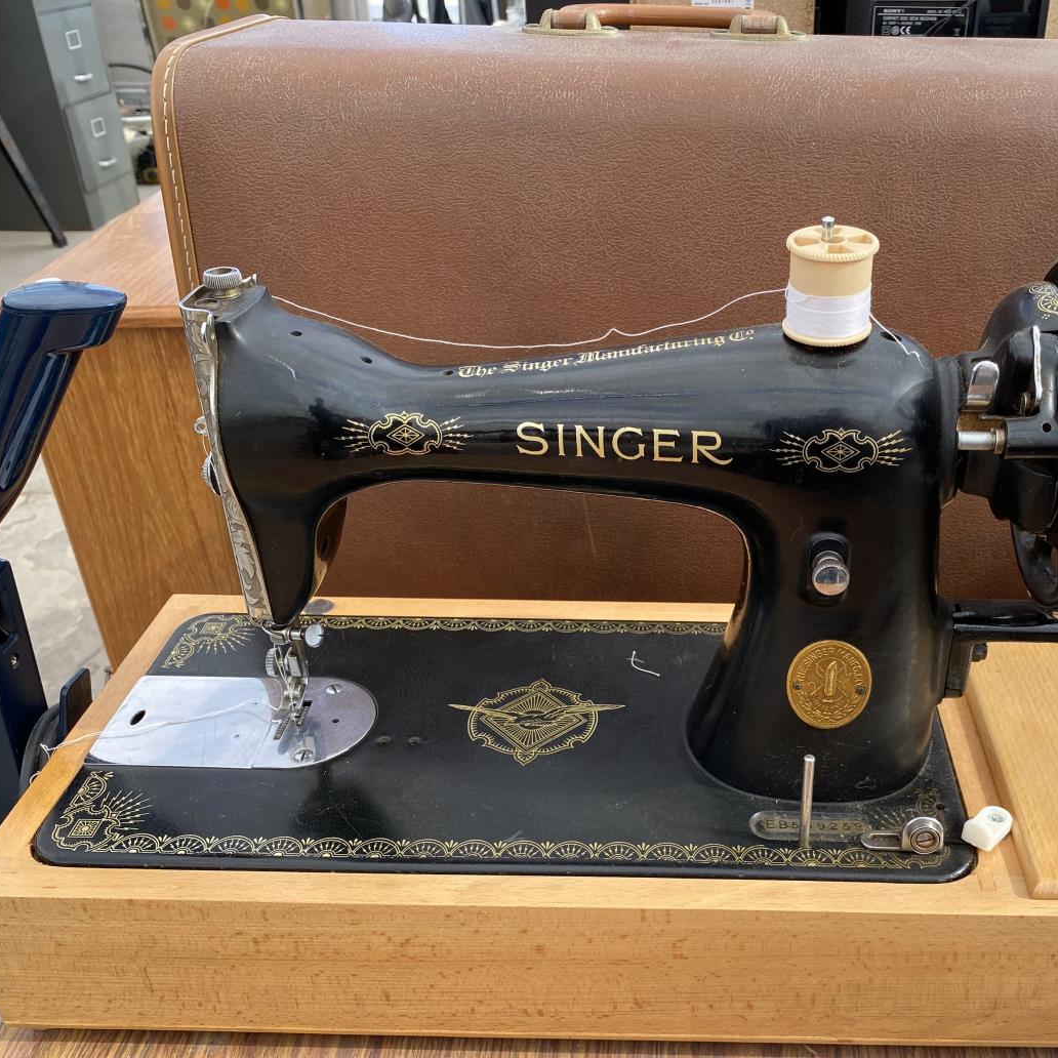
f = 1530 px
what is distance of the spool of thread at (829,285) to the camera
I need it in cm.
I'd say 57.9 cm.
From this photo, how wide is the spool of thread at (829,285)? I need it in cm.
Best guess: 3.2 cm.
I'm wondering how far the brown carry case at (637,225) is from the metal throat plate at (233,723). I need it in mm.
It's about 315 mm.
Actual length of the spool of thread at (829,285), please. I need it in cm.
4.9 cm.
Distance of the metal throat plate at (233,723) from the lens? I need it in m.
Looks like 0.687 m.
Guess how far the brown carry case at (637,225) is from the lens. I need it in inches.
30.5 in, roughly.
